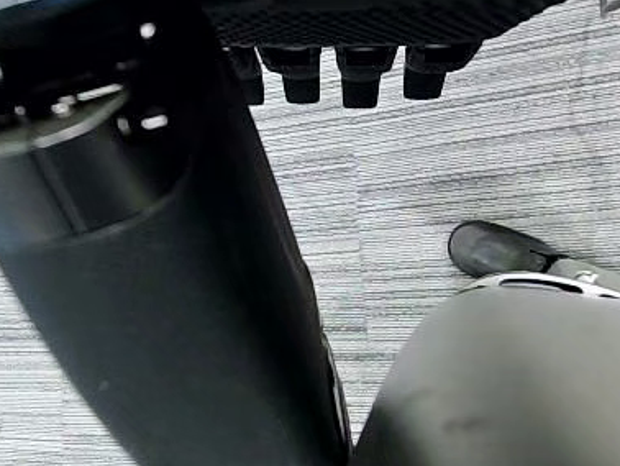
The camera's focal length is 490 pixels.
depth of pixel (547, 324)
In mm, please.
129 mm
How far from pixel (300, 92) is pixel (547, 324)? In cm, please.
9.9 cm
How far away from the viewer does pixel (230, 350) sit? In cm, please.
6.5 cm
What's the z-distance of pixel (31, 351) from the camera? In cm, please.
83.9 cm
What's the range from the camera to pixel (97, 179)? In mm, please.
49 mm
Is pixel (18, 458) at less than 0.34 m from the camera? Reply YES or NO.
NO
